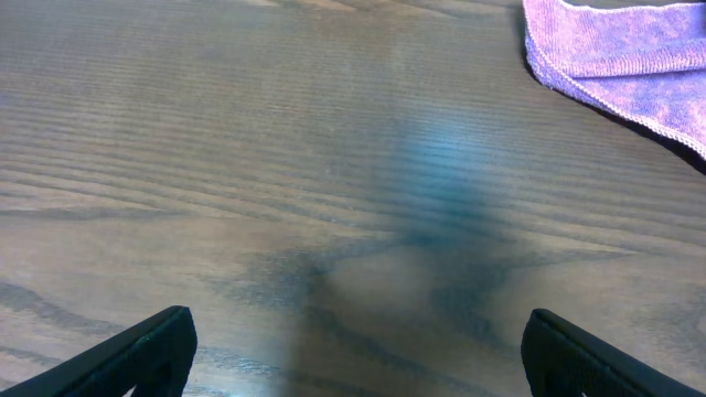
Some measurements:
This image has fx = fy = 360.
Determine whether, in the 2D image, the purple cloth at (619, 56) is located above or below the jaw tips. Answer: above
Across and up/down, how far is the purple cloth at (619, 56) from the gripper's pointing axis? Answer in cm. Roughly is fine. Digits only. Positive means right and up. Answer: [18, 5]
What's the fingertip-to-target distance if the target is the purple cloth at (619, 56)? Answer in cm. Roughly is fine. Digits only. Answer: 26
